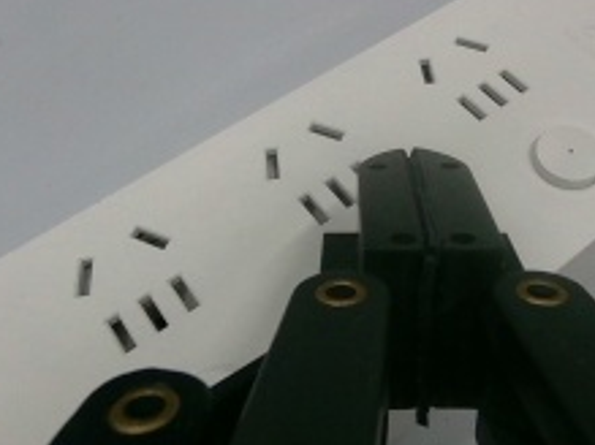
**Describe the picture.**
A black robotic gripper with brass-coloured rings at its joints is over a white panel that has groups of small rectangular slots and a raised round white disc.

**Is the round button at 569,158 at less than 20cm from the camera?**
Yes

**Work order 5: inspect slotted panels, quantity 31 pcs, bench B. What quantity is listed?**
The listed quantity is 31 pcs.

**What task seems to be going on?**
The gripper seems to be positioned over a slotted white panel, but the exact task isn't clear.

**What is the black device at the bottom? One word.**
Gripper

